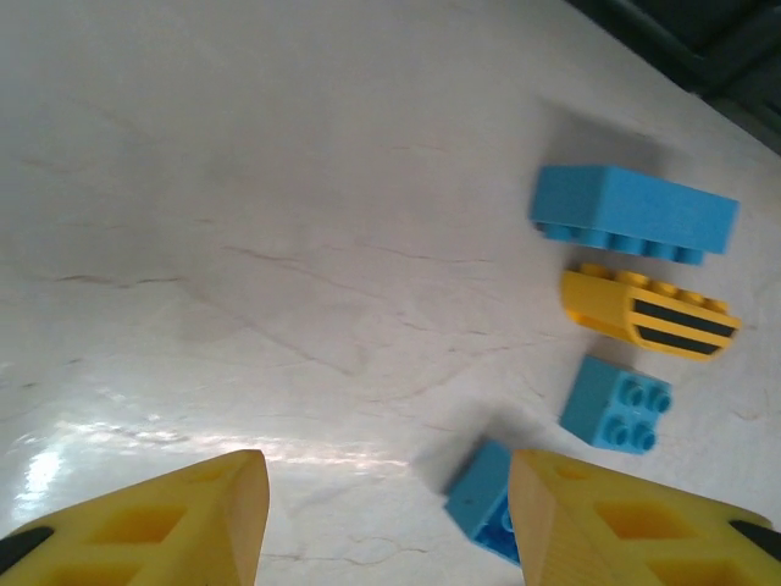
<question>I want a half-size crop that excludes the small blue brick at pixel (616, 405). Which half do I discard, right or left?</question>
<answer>right</answer>
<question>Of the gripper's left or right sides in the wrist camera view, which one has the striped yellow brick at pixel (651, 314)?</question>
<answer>right</answer>
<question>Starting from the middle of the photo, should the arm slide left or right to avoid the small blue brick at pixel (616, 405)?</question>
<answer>left</answer>
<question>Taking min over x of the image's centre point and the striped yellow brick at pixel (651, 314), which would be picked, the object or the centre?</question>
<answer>the centre</answer>
